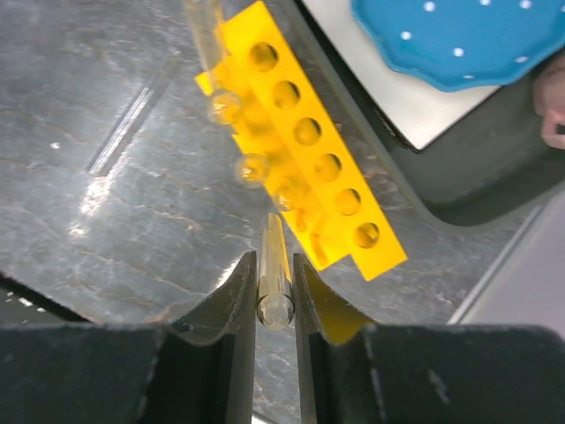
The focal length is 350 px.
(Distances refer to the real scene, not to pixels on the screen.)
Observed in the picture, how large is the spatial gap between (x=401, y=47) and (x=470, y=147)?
0.14m

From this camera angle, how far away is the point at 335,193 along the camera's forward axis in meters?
0.27

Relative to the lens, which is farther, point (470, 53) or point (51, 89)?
point (51, 89)

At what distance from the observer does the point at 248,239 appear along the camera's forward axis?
370 millimetres

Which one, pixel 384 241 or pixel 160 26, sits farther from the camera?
pixel 160 26

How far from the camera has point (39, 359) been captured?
3.2 cm

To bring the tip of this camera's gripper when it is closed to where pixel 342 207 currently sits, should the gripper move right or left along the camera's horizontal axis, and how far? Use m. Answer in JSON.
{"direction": "right", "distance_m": 0.051}

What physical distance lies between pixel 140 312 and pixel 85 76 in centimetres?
25.1

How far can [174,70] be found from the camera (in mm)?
338

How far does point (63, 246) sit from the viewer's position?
36.4cm

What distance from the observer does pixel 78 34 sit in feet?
1.08

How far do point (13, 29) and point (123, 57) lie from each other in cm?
10.3

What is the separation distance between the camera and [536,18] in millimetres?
284

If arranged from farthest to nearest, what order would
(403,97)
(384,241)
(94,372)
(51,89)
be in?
1. (51,89)
2. (403,97)
3. (384,241)
4. (94,372)

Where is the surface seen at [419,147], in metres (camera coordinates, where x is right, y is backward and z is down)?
(0.127, -0.314, -0.059)

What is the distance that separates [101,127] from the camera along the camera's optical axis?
1.130ft

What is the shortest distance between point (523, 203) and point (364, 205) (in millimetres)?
159

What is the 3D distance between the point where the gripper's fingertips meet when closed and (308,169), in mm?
134

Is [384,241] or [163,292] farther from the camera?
[163,292]

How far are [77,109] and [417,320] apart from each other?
42.8 cm

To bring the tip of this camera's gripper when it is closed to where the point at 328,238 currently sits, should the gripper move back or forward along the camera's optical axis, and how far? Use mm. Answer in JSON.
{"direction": "forward", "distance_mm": 209}

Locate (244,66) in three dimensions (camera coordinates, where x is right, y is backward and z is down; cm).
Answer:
(-2.7, -25.5, -10.8)

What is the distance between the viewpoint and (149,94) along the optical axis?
1.118 feet

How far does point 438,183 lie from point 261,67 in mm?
222

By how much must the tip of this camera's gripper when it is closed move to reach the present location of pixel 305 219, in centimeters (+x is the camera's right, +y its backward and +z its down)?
(2.7, -20.7, -1.4)

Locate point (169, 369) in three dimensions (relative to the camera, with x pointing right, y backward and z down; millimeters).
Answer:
(-11, -35, 16)

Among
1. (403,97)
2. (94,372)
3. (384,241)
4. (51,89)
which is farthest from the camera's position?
(51,89)
